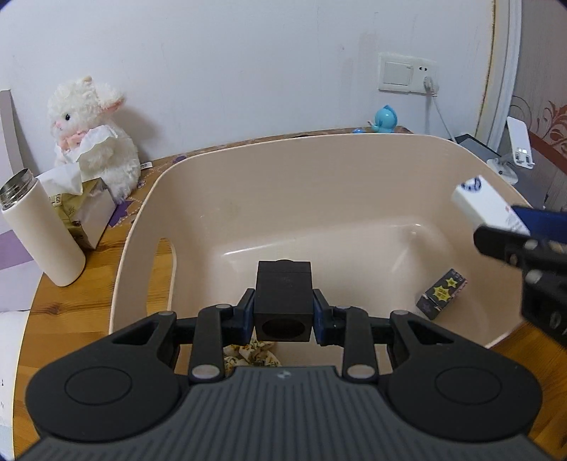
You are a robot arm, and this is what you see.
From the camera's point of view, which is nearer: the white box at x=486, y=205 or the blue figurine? The white box
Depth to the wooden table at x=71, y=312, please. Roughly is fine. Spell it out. Nine inches
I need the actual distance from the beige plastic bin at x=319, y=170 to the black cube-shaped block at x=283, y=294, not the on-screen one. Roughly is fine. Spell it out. Six inches
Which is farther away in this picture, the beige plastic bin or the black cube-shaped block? The beige plastic bin
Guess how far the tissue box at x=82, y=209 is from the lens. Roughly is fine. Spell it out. Eleven inches
